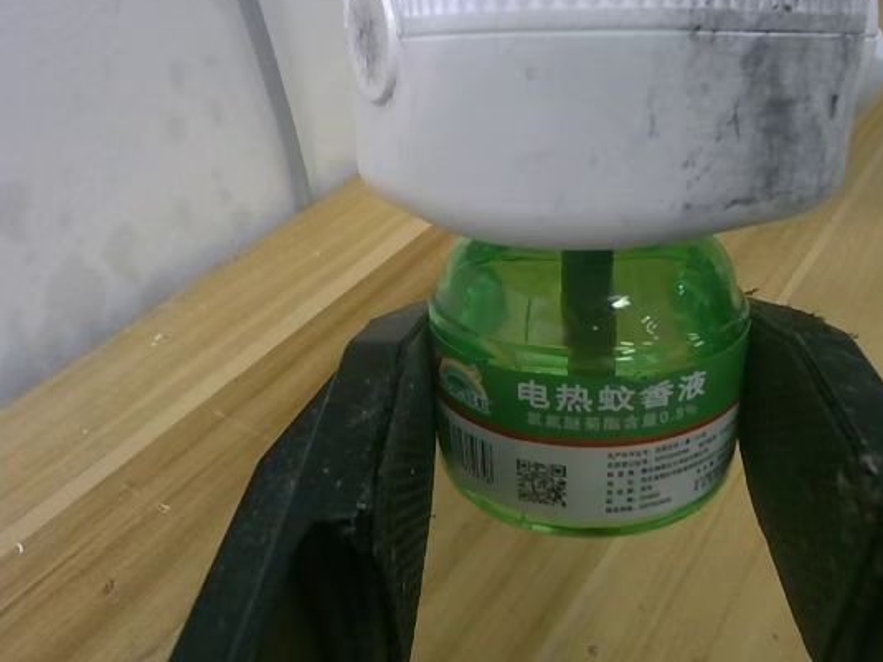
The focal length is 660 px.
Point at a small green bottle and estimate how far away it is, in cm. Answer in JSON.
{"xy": [591, 365], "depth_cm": 7.1}
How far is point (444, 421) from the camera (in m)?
0.084
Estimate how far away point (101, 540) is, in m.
0.216
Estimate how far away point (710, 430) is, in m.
0.078
